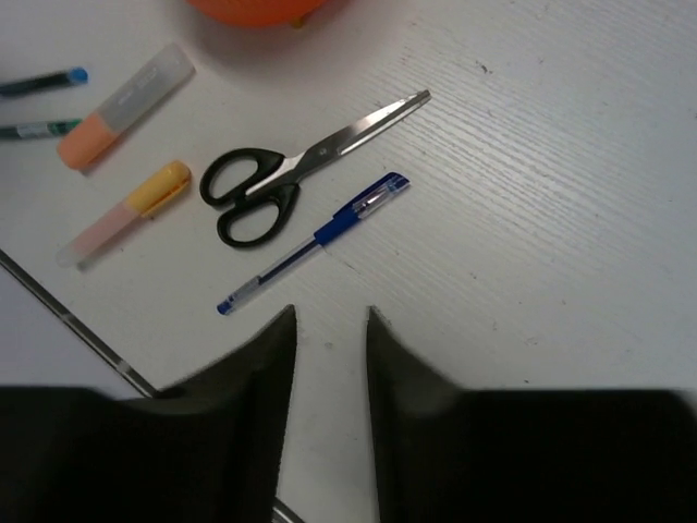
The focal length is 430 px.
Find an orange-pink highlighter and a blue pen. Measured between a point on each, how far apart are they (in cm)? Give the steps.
Orange-pink highlighter: at (170, 68), depth ≈ 29.3 cm
Blue pen: at (390, 184), depth ≈ 25.1 cm
Gap in the image plane ≈ 17.3 cm
Depth gap = 29.3 − 25.1 = 4.2 cm
Distance = √(gap in the image plane² + depth gap²) = √(17.3² + 4.2²) = 17.8 cm
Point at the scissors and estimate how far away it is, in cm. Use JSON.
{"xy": [274, 184], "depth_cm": 27.1}
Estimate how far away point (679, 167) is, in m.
0.215
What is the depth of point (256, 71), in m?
0.278
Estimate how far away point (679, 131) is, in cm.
21.5
